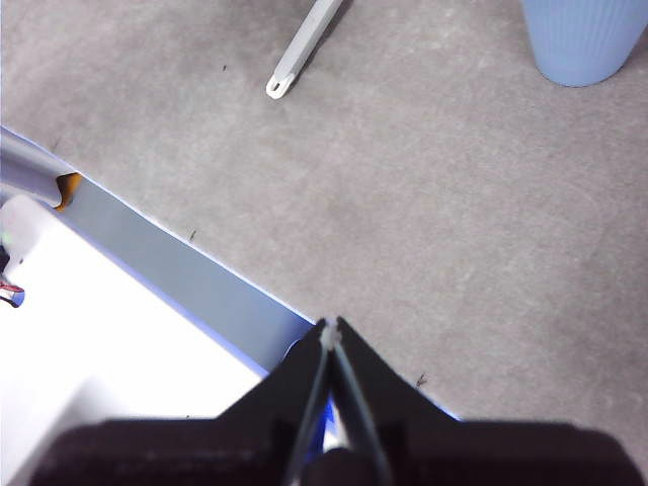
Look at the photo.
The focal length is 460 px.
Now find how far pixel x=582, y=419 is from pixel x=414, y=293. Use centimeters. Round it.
~11 centimetres.
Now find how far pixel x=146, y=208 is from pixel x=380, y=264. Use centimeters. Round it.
~22 centimetres.
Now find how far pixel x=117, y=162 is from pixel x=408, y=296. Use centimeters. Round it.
~31 centimetres.
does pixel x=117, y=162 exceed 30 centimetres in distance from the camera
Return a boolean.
True
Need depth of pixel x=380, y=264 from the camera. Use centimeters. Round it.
~31 centimetres.
